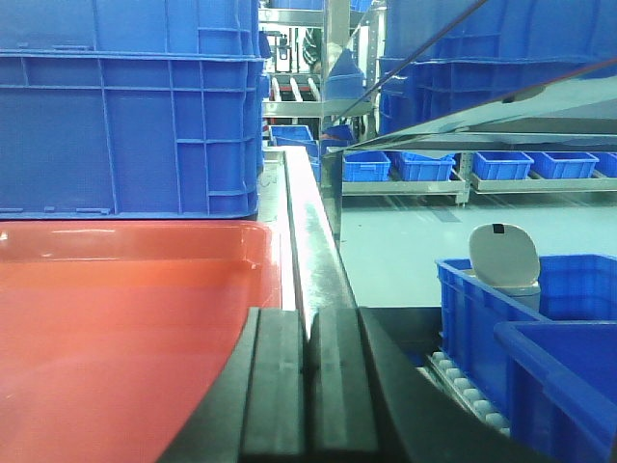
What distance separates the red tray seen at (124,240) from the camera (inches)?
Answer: 16.0 in
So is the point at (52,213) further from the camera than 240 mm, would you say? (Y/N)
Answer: Y
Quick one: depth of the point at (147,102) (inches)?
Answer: 18.1 in
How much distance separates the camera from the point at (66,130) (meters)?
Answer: 0.464 m
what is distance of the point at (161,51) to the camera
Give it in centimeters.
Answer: 44.6 cm
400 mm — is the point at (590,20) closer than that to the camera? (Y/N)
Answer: Y
